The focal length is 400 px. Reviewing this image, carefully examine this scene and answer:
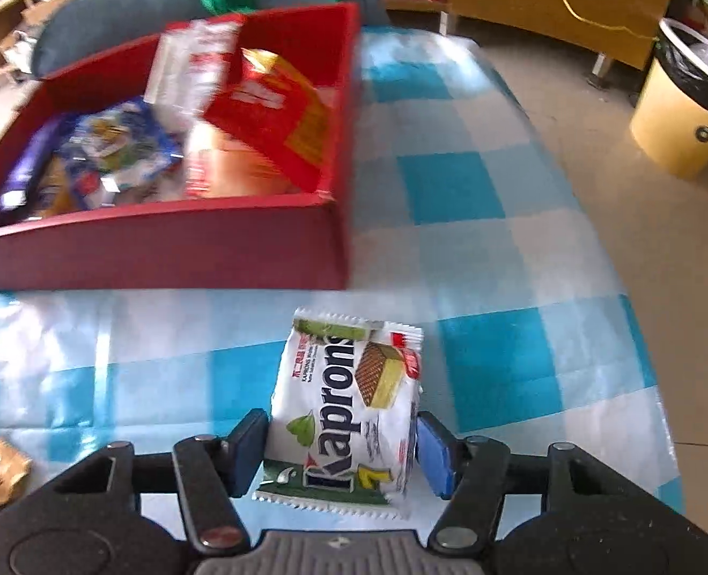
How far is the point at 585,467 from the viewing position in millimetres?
72

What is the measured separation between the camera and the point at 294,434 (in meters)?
0.125

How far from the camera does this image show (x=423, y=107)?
0.258 meters

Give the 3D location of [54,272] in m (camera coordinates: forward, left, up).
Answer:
(0.188, 0.176, 0.013)

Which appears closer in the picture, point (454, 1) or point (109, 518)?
point (109, 518)

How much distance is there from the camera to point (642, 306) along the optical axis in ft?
1.633

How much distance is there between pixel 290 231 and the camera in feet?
0.496

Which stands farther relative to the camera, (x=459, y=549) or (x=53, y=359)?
(x=53, y=359)

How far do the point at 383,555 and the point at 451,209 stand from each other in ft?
0.629

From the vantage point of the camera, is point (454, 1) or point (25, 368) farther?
point (454, 1)

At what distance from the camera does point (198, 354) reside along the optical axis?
7.27 inches

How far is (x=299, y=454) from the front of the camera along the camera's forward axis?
123 mm

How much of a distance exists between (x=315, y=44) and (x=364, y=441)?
256mm

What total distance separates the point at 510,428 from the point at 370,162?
16.7cm

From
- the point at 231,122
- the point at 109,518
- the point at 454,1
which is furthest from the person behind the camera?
the point at 454,1

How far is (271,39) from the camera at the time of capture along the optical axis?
240mm

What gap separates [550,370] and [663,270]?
558 mm

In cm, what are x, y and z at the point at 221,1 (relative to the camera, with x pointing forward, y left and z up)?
(27.7, 11.4, 26.2)

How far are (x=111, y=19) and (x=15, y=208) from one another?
21.8cm

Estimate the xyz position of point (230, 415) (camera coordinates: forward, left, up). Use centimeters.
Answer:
(17.1, 5.6, -5.8)

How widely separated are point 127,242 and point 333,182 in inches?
3.86

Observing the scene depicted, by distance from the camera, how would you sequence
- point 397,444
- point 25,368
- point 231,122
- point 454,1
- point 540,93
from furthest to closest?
point 540,93, point 454,1, point 25,368, point 231,122, point 397,444

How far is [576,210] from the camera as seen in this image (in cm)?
21.4
